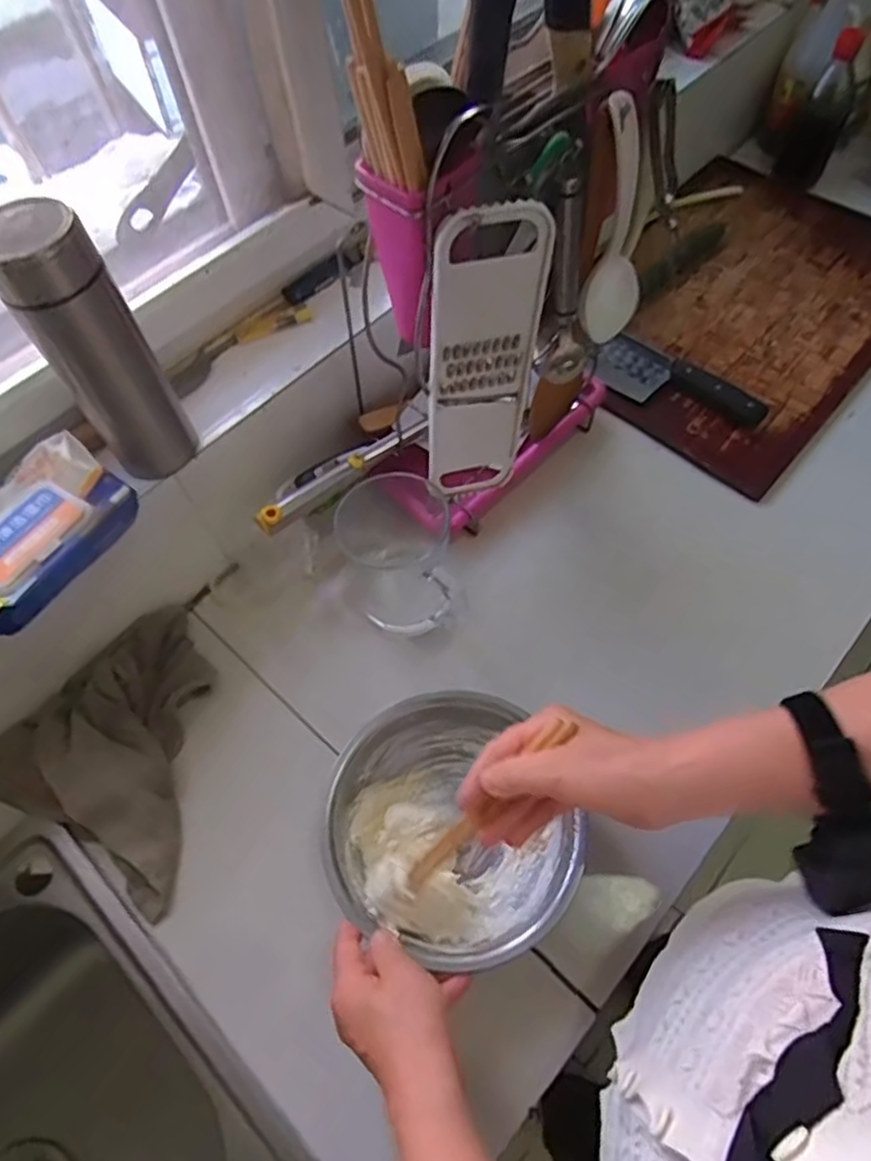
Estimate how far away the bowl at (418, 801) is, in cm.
55.2
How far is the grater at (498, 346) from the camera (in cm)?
53.0
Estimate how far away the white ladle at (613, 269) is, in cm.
53.1
